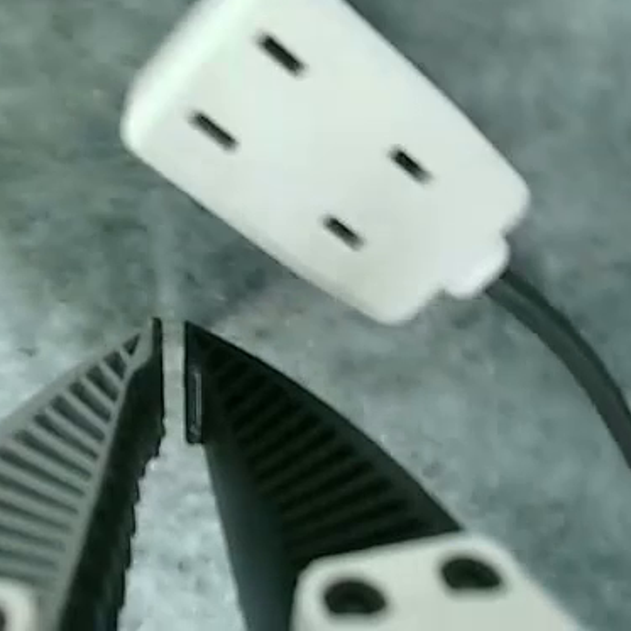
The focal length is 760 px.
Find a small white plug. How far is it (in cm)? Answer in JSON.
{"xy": [276, 107], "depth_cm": 9.1}
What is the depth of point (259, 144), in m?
0.09
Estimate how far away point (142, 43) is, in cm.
10.7
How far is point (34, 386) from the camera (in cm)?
12.9
